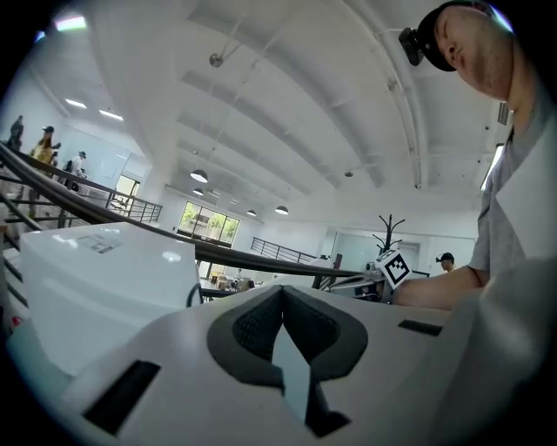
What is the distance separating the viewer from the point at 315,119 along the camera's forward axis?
2.353 m

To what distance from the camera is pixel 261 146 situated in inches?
147.09

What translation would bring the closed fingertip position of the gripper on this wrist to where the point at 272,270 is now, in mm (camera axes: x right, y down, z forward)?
(-46, 242, 648)

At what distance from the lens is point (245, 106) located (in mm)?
2415

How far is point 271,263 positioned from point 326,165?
3.986m

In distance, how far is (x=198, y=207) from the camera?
599.7 cm

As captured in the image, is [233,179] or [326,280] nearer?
[326,280]

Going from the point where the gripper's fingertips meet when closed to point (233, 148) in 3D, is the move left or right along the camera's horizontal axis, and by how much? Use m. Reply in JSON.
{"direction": "left", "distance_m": 1.466}

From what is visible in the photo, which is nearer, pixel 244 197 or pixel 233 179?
pixel 233 179

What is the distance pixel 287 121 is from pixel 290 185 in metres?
2.811

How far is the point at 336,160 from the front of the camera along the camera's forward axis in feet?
11.254

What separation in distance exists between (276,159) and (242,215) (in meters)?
3.559

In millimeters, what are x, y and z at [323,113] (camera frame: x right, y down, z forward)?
(811, -1983, 1957)

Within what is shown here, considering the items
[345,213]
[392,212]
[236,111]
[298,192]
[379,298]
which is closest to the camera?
[379,298]

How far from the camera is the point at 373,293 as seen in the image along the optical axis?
23.5 cm

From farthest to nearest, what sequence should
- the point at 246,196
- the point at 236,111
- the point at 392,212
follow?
1. the point at 246,196
2. the point at 392,212
3. the point at 236,111

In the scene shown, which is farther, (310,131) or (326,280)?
(326,280)

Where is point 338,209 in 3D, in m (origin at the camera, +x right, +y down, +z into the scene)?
(2.182, -0.435, 4.627)

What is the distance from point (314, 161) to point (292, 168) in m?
0.899

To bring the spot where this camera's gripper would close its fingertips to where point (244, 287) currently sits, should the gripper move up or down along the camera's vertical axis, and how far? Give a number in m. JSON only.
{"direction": "down", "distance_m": 3.091}

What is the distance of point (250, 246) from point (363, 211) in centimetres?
523.6

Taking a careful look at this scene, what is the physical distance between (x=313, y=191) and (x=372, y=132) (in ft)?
11.488

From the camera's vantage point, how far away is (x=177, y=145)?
141.70 inches

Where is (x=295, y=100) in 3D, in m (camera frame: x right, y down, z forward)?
(0.318, -2.371, 2.036)

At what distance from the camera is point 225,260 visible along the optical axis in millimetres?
588

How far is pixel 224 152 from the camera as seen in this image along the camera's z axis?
162.49 inches

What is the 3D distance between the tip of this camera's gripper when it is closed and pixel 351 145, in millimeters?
3298
